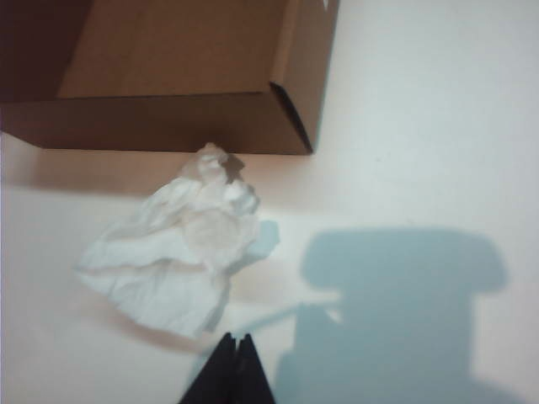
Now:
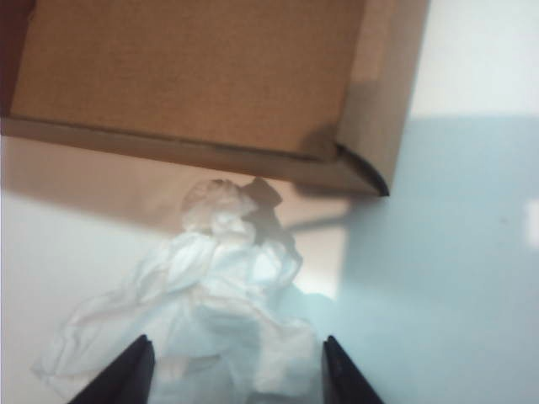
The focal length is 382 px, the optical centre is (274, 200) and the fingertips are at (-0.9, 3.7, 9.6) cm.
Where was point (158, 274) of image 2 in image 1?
[162, 206]
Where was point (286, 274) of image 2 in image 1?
[247, 204]
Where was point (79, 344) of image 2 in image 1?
[106, 253]
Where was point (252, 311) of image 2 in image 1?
[221, 214]
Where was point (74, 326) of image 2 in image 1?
[102, 241]
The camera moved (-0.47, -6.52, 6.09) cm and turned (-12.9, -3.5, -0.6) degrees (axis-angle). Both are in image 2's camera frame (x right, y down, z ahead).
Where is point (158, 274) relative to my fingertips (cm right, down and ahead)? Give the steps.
Same point in image 1: (162, 206)
Lens distortion: small
With the camera's turn undone = (162, 206) rotated by (12.9, 3.5, 0.6) degrees = (185, 118)
Parallax in y = 118 - 274 = -156 px
Pixels from centre = 118 - 200 = -82 px
Depth = (focal length * move down - pixels from centre * move ahead) / parallax = (382 * (-6.52) - (-82) * 6.09) / (-156) = (-2490.64 - (-499.38)) / (-156) = -1991.26 / (-156) = 12.8 cm
Right of the camera = (x - centre x) * depth / focal length = (158 - 274) * 12.8 / 382 = -3.9 cm
Down from the camera = (y - centre y) * depth / focal length = (274 - 200) * 12.8 / 382 = 2.5 cm
From the fingertips = (right, down, depth) - fingertips = (-3.9, 2.5, 12.8) - (-0.9, 3.7, 9.6) = (-3.0, -1.2, 3.2) cm
Would the fingertips close on that exact spot? no
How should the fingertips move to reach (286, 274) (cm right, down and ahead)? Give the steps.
Same point in image 1: (247, 204)
Lens distortion: small
With the camera's turn undone = (247, 204) rotated by (12.9, 3.5, 0.6) degrees = (271, 117)
Parallax in y = 117 - 274 = -157 px
Pixels from centre = 117 - 200 = -83 px
Depth = (focal length * move down - pixels from centre * move ahead) / parallax = (382 * (-6.52) - (-83) * 6.09) / (-157) = (-2490.64 - (-505.47)) / (-157) = -1985.17 / (-157) = 12.6 cm
Right of the camera = (x - centre x) * depth / focal length = (286 - 274) * 12.6 / 382 = 0.4 cm
Down from the camera = (y - centre y) * depth / focal length = (274 - 200) * 12.6 / 382 = 2.4 cm
From the fingertips = (right, down, depth) - fingertips = (0.4, 2.4, 12.6) - (-0.9, 3.7, 9.6) = (1.3, -1.3, 3.0) cm
Would the fingertips close on that exact spot? no
